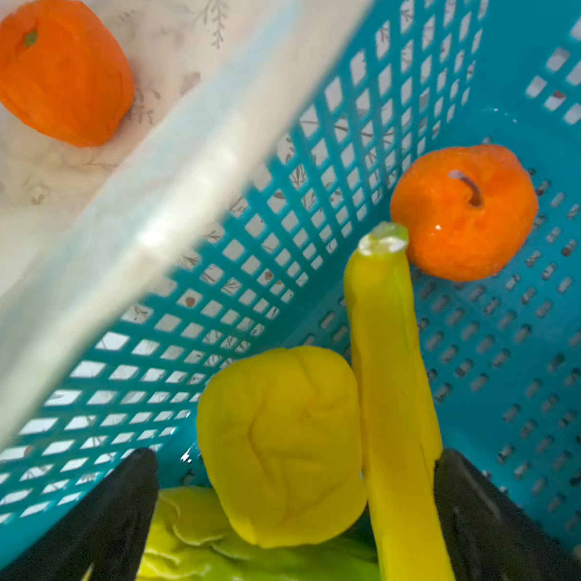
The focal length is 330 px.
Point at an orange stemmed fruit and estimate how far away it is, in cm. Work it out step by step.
Pixel: (464, 211)
Opposite edges: (442, 149), (489, 276)
Span in pixels = sqrt((489 - 442)^2 + (276 - 149)^2) = 135 px
Real span: about 5.4 cm
Distance from the camera = focal length * real span / span in pixels = 330 * 5.4 / 135 = 13.2 cm
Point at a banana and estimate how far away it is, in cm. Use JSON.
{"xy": [386, 362], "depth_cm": 12.1}
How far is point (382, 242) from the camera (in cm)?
9.3
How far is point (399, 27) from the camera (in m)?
0.10
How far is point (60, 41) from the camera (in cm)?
16.5
